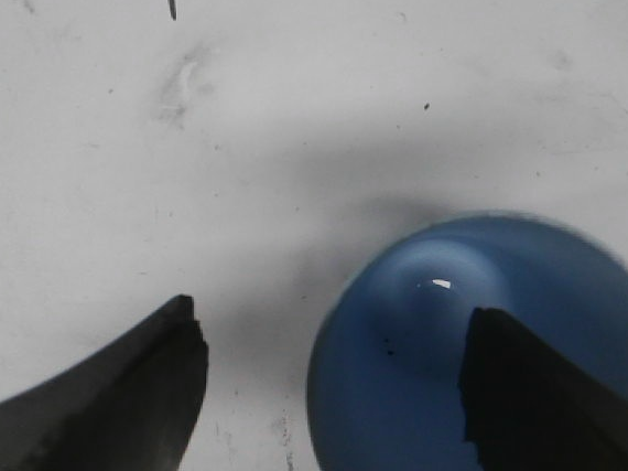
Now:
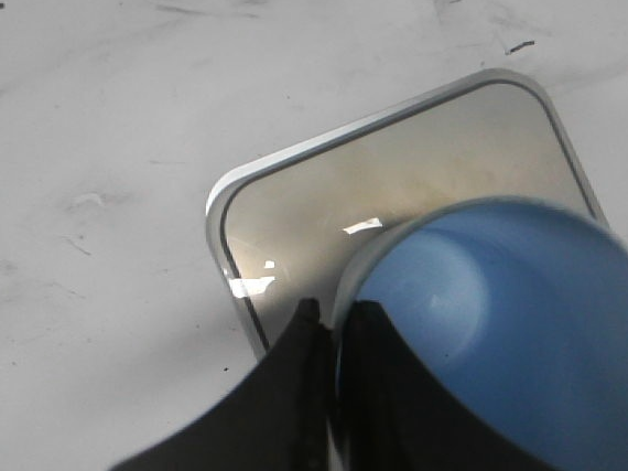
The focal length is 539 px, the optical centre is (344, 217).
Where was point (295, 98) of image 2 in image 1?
out of view
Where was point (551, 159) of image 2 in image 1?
out of view
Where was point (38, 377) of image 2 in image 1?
[560, 198]
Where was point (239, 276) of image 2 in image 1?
out of view
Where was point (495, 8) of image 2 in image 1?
out of view
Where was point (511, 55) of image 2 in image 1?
out of view
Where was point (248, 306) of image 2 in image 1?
out of view
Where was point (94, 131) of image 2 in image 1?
out of view
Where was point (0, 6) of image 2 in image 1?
out of view
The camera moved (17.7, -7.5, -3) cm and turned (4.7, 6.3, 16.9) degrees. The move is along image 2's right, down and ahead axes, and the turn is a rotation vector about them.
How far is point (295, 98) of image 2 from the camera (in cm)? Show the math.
Same point in image 1: out of view, so can't triangulate
Estimated depth ≈ 24.0 cm
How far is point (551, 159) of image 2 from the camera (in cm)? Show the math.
Same point in image 1: out of view, so can't triangulate
Estimated depth ≈ 20.9 cm
